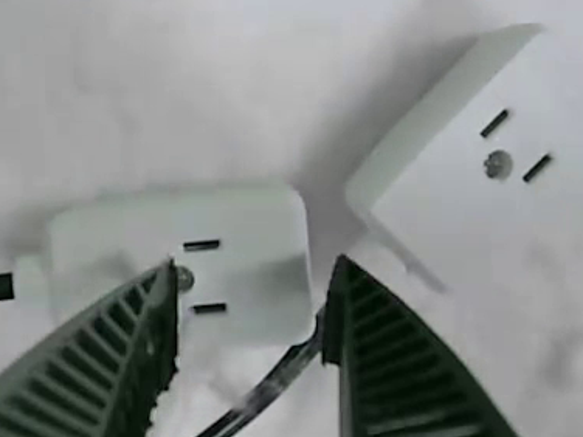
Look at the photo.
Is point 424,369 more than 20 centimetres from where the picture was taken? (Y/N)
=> N
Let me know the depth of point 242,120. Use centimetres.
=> ~13.9 centimetres
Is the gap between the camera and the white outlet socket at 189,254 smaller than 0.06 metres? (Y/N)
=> N
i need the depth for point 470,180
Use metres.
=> ~0.131 metres
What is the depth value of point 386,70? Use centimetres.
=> ~14.2 centimetres
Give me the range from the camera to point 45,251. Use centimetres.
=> ~12.4 centimetres
